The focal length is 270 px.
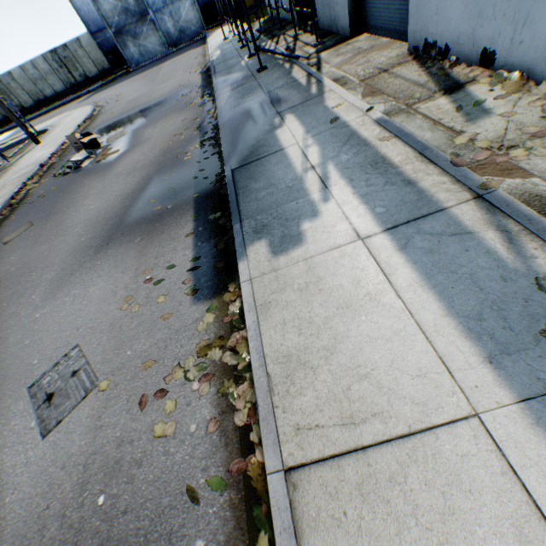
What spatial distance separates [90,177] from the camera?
842 centimetres

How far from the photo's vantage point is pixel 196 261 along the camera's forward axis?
13.4 feet

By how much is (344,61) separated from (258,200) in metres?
5.89

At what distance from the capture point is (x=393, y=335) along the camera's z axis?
7.46ft

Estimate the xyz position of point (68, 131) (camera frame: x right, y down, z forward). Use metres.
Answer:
(-10.48, -7.24, 14.01)

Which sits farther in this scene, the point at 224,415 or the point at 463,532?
the point at 224,415

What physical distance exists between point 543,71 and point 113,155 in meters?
10.7

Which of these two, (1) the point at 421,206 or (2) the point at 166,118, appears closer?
(1) the point at 421,206

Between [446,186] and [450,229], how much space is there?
0.74 metres

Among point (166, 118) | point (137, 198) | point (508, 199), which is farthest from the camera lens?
point (166, 118)

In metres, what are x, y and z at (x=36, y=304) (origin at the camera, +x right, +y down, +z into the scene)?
(-4.09, 0.54, 4.71)

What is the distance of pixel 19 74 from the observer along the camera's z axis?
25609 mm

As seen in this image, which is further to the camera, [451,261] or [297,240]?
[297,240]

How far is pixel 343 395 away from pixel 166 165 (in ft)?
23.1

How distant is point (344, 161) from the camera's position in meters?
4.20

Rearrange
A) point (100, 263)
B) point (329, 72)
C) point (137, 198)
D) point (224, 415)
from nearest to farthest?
point (224, 415), point (100, 263), point (137, 198), point (329, 72)

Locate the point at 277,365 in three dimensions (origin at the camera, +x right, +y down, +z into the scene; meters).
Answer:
(0.04, 0.82, 2.42)

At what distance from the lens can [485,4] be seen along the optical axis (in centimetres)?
418

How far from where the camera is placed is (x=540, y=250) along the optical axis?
235 centimetres

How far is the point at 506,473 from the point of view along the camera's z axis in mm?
1574

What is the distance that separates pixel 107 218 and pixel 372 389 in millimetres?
6316

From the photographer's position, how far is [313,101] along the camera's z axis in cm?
618

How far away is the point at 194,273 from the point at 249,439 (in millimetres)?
2330
